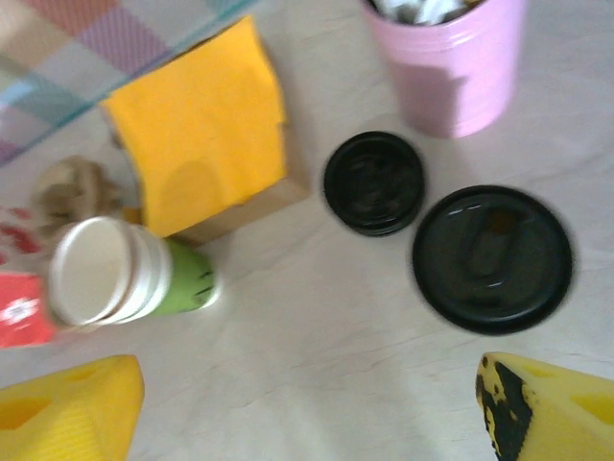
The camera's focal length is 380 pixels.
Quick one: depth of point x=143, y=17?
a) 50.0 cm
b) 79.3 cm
a) 50.0 cm
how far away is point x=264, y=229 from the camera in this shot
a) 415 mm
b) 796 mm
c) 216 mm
a) 415 mm
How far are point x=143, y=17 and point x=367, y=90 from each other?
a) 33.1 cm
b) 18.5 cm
a) 33.1 cm
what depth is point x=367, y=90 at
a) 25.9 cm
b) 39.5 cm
b) 39.5 cm
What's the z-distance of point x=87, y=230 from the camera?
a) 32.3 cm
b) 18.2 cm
a) 32.3 cm
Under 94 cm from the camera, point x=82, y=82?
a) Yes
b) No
a) Yes
